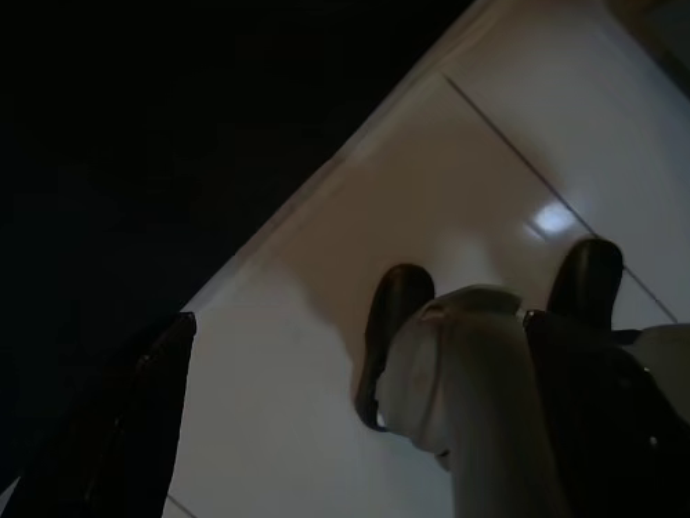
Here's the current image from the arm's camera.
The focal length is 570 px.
closer one (the spot at pixel 427,154, the spot at pixel 545,390): The spot at pixel 545,390.
the spot at pixel 288,463 z distance from camera: 673 millimeters.
the spot at pixel 510,221 camera distance: 673 millimeters.
dist the spot at pixel 545,390 to the spot at pixel 288,463: 625 millimeters.
the spot at pixel 440,89 depth from viewpoint: 650 millimeters.
